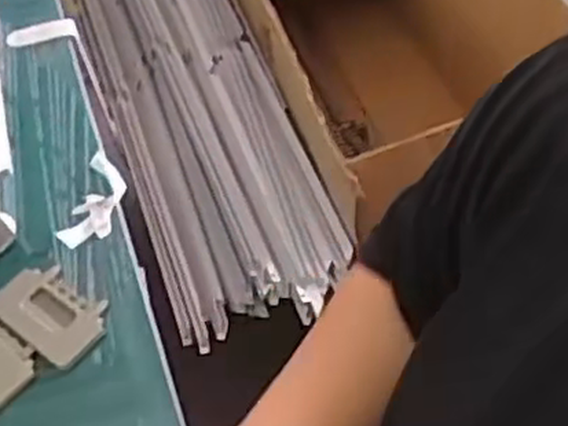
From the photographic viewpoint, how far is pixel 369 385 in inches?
18.03

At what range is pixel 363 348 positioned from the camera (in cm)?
46.7

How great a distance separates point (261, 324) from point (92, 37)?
0.466 m

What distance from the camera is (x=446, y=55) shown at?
4.281 ft

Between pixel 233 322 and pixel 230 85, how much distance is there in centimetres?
29.1

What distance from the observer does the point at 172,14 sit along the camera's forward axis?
1.012m

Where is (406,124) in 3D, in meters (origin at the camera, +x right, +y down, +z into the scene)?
(0.195, -0.141, 1.357)

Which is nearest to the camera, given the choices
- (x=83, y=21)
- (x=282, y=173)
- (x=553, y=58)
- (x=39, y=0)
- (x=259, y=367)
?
(x=553, y=58)

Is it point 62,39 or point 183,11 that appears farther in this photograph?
point 183,11

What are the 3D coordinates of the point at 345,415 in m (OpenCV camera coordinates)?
(0.033, 0.108, 0.454)

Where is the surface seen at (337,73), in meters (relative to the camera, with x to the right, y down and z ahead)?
(0.080, -0.206, 1.264)

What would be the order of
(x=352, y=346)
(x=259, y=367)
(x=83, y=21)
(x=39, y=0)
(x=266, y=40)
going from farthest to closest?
(x=39, y=0)
(x=83, y=21)
(x=266, y=40)
(x=259, y=367)
(x=352, y=346)

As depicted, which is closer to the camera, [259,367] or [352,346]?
[352,346]

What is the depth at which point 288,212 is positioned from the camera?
2.881 ft

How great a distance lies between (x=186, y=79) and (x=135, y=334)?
0.943ft

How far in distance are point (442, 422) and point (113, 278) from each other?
0.658m

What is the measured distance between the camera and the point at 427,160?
760 millimetres

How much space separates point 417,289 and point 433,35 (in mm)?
833

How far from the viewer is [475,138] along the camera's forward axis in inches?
14.29

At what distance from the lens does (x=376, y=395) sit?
457mm

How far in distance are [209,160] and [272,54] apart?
166mm

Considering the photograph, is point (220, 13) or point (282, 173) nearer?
point (282, 173)

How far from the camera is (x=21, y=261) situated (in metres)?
0.696
